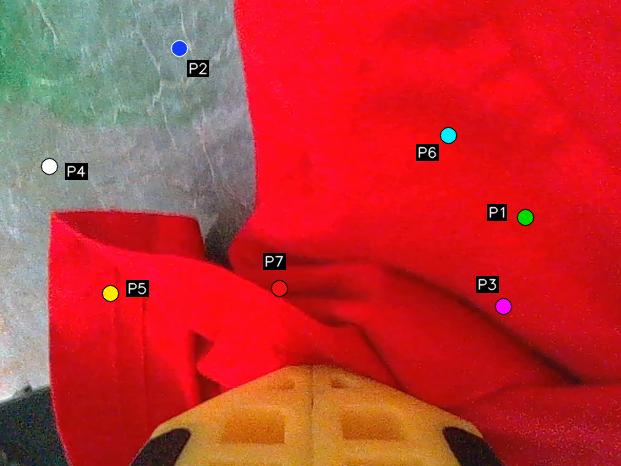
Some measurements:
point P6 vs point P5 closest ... Point P6.
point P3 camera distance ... 67 millimetres.
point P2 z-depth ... 105 millimetres.
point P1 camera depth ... 63 millimetres.
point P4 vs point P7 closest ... Point P7.
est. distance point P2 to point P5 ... 67 millimetres.
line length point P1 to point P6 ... 17 millimetres.
